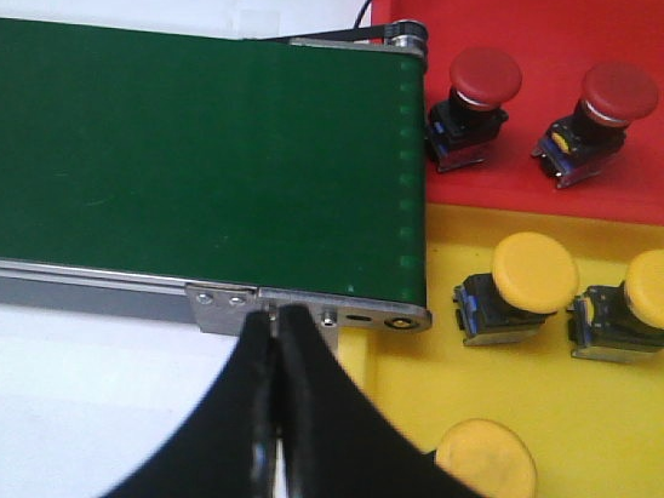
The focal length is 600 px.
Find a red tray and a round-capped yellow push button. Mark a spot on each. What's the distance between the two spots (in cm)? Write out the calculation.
Red tray: pixel (562, 22), depth ~ 45.4 cm
Round-capped yellow push button: pixel (644, 286), depth ~ 26.8 cm
Offset across the image ~ 17.9 cm
Depth offset = 45.4 - 26.8 = 18.6 cm
Distance = sqrt(offset across the image**2 + depth offset**2) = sqrt(17.9**2 + 18.6**2) = 25.8 cm
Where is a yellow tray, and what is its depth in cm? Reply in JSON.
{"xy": [587, 418], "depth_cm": 31.1}
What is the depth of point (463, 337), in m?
0.332
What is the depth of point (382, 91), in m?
0.332
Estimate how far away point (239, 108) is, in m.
0.327
